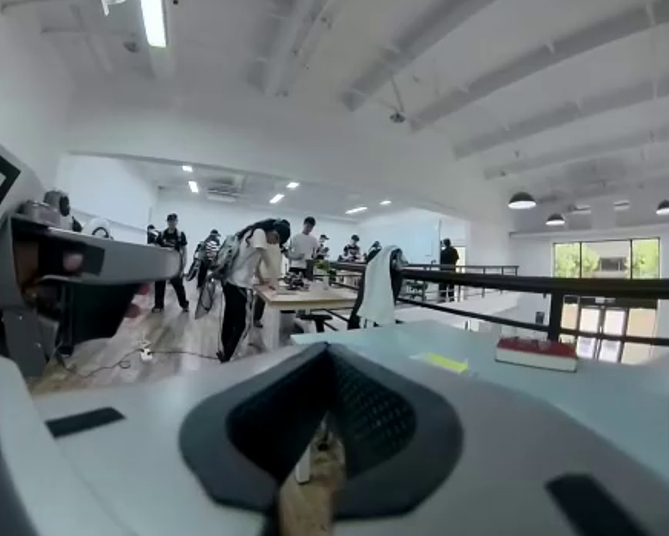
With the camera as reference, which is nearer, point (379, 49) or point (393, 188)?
point (379, 49)

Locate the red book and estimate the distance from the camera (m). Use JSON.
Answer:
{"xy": [537, 354], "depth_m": 0.589}

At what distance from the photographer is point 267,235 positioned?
2.00 meters

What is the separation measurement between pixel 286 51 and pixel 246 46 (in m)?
0.56

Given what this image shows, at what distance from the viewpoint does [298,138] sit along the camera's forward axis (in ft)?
10.05

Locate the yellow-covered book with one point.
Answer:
[438, 363]

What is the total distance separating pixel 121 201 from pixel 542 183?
9905 mm

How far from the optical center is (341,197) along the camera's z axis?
17.473 feet

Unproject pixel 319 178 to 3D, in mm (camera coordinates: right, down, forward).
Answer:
(-223, -1323, 3277)

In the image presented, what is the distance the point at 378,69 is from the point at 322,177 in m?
1.75

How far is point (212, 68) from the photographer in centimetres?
219.1

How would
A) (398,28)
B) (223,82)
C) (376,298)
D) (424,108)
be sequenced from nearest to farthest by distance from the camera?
1. (376,298)
2. (398,28)
3. (223,82)
4. (424,108)

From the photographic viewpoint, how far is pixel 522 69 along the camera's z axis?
1876 millimetres

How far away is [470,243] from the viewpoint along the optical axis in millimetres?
4916

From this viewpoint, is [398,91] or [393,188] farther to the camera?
[393,188]

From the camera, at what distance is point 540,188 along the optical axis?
449.6 centimetres

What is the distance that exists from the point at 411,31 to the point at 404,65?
1.423 feet

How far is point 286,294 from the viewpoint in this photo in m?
1.89

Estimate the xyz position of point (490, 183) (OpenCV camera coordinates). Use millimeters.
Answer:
(3946, -2019, 4906)
